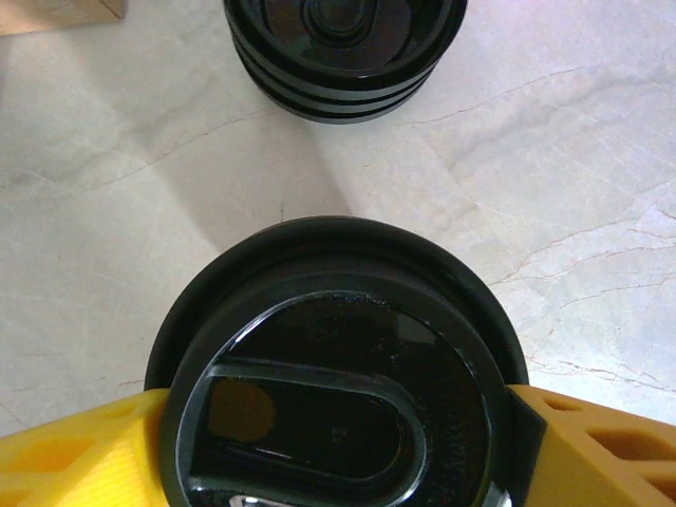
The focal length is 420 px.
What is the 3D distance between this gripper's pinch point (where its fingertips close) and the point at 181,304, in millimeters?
43

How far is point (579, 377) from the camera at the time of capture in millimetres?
208

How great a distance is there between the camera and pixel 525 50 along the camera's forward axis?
0.193 metres

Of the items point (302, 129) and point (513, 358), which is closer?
point (513, 358)

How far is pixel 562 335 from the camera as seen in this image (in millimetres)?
206

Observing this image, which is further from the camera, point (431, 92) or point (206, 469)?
point (431, 92)

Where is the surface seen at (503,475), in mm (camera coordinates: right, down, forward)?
(35, 45, 84)

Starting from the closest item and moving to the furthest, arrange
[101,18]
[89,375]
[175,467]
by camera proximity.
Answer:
[175,467] < [101,18] < [89,375]

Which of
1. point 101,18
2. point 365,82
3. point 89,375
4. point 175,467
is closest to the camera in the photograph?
point 175,467

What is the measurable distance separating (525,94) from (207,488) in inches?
8.00

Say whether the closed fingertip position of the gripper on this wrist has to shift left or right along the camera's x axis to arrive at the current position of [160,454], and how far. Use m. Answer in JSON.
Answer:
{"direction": "left", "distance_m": 0.036}

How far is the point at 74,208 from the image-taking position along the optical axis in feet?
0.649

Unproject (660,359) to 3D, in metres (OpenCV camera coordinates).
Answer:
(0.165, 0.053, 0.208)

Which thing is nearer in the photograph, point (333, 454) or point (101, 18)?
point (333, 454)

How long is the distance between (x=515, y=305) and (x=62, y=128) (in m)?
0.234

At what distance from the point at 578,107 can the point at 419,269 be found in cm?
16.3

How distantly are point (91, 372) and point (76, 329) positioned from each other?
23 millimetres

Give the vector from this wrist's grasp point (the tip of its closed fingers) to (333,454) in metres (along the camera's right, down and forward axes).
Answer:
(-0.001, 0.007, -0.006)

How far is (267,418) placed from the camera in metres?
0.085

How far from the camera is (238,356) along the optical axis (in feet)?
0.261

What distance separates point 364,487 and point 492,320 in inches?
1.77

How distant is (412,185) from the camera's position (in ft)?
0.650

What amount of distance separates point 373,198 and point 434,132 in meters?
0.042

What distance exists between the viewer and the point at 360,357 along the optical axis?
3.21 inches

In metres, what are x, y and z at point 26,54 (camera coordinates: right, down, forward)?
(-0.142, -0.093, 0.191)

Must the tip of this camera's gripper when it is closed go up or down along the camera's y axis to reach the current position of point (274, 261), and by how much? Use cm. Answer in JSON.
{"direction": "up", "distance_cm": 3.4}

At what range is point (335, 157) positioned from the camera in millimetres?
197
